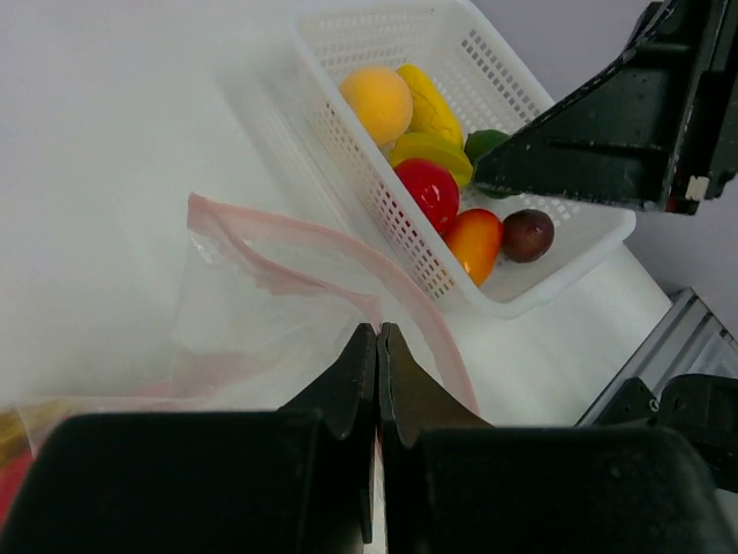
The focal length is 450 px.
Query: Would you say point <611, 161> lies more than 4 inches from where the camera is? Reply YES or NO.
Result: YES
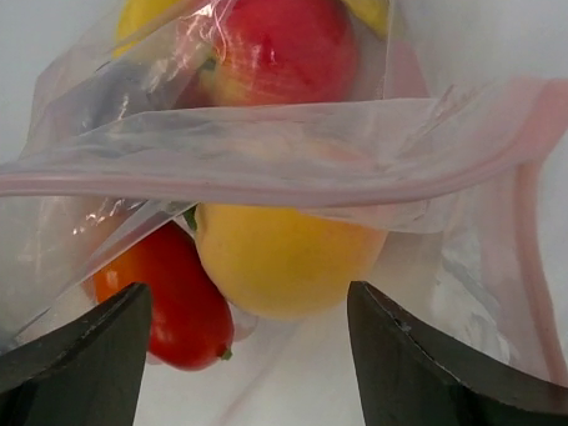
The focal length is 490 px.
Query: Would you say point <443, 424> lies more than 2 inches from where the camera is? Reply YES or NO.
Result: YES
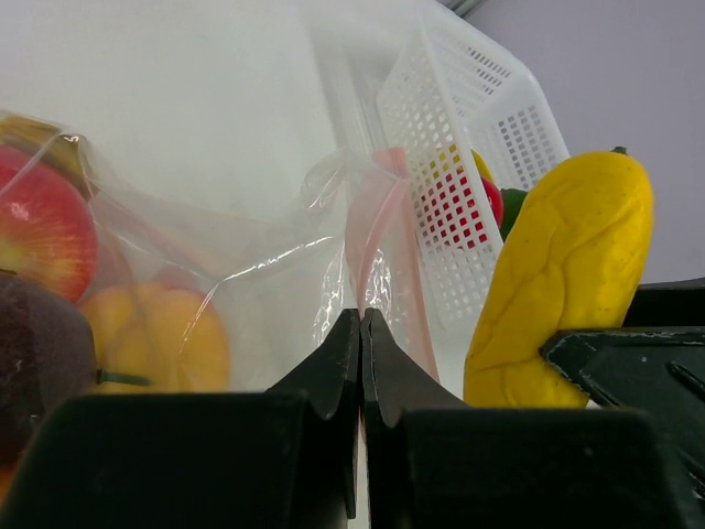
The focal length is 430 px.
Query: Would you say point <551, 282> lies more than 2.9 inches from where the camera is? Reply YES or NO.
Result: YES
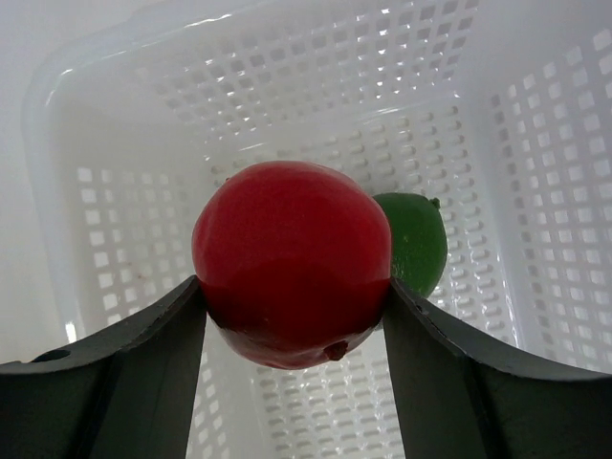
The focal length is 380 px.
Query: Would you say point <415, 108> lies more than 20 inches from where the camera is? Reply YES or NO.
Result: NO
